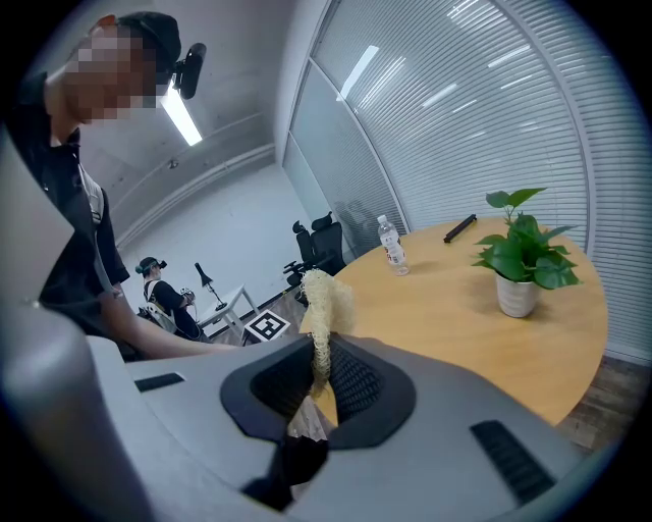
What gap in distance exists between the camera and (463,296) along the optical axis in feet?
0.968

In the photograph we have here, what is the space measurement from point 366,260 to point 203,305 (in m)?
3.765

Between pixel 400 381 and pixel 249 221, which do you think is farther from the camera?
pixel 249 221

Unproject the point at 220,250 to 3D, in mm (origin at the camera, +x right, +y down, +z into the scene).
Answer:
(-2263, -160, 2922)

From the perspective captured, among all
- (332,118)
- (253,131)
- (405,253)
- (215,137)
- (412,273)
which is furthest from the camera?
(253,131)

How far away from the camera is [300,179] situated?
262.3 cm

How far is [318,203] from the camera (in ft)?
8.100

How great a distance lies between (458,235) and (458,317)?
47.2 cm

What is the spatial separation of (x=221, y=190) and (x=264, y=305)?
2.740m

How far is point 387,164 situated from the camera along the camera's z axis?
3.073 feet

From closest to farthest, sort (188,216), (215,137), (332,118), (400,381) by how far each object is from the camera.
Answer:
(400,381) → (332,118) → (215,137) → (188,216)

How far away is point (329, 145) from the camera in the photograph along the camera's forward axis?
4.497 ft

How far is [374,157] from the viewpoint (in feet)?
3.303

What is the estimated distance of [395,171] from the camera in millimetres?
915

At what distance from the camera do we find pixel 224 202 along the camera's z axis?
113.30 inches

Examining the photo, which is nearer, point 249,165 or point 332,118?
point 332,118

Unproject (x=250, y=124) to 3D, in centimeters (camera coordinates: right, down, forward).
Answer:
(-135.4, -238.5, 206.5)

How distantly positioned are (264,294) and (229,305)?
1976mm

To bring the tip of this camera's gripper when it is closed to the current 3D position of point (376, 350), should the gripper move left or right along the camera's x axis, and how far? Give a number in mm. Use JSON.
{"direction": "right", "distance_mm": 35}

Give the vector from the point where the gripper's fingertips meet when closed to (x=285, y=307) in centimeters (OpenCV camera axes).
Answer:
(-70.5, 83.6, 251.0)

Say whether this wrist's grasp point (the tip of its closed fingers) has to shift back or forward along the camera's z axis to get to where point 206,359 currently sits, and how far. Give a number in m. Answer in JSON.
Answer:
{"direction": "back", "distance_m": 0.055}

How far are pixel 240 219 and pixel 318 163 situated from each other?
2.152 m

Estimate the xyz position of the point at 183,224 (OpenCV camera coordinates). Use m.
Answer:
(-3.158, -0.734, 2.652)

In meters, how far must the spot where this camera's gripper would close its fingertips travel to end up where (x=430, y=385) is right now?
0.081

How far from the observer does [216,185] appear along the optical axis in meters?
2.797

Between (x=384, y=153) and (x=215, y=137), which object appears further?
(x=215, y=137)

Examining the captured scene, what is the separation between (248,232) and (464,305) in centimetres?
347.2
